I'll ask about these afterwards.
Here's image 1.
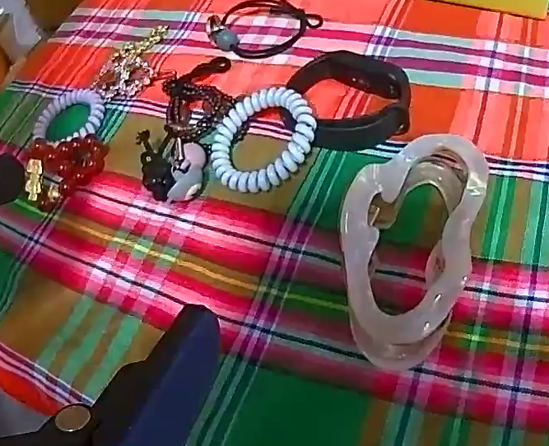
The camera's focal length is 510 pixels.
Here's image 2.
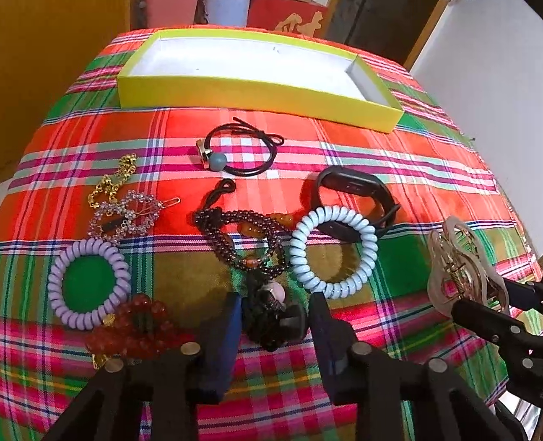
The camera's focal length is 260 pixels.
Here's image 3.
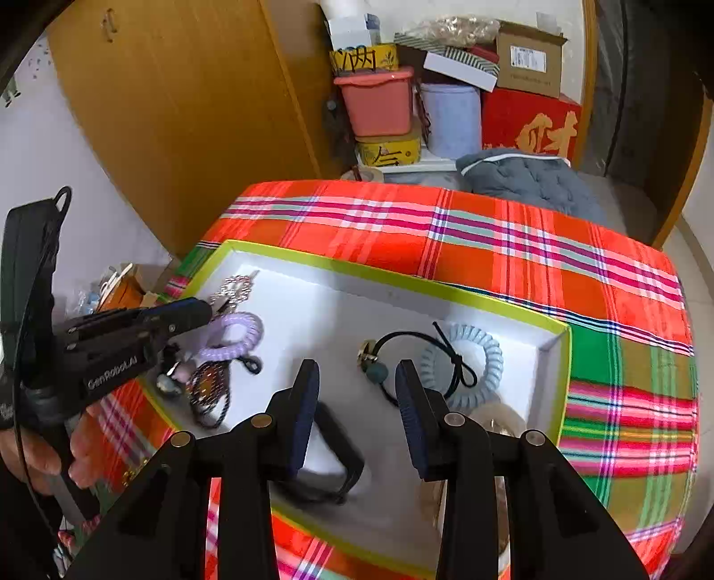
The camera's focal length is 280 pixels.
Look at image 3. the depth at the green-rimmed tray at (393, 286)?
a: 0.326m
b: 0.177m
b

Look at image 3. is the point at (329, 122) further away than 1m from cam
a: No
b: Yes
a

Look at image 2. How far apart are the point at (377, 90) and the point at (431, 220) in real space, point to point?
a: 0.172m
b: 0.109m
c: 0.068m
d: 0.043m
a

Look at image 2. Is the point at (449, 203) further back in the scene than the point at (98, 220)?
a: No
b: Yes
b

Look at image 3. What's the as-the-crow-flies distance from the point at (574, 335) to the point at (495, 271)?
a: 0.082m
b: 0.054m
a

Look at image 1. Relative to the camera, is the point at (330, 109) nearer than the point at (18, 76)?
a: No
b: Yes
b

